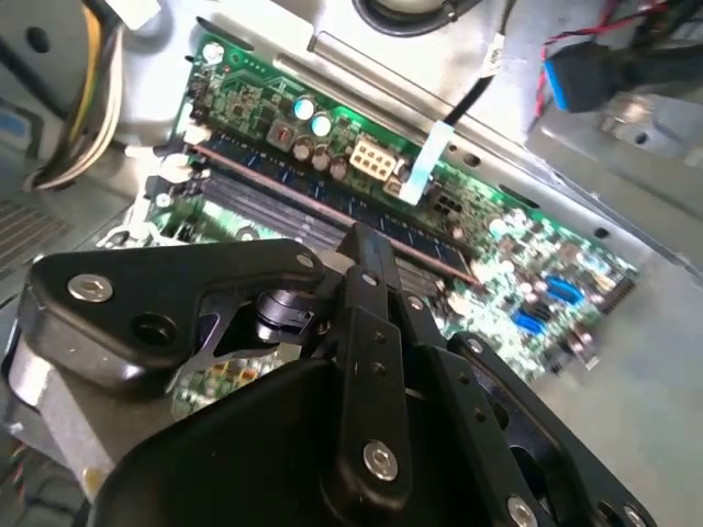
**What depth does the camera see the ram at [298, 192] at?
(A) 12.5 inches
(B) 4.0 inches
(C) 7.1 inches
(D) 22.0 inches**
C

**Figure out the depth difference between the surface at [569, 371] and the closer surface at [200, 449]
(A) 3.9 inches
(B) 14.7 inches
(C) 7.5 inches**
C

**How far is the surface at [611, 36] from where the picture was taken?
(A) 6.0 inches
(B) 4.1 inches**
A

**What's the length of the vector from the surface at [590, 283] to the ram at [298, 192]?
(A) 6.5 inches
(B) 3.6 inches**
A

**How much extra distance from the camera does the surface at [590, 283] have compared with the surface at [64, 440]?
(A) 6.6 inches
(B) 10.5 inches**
A

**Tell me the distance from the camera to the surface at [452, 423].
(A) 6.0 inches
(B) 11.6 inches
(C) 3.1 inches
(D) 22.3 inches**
C

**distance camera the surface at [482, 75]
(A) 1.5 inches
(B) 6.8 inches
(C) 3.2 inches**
B

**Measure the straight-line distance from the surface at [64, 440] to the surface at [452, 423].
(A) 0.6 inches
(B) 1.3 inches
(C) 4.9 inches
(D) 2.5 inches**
D

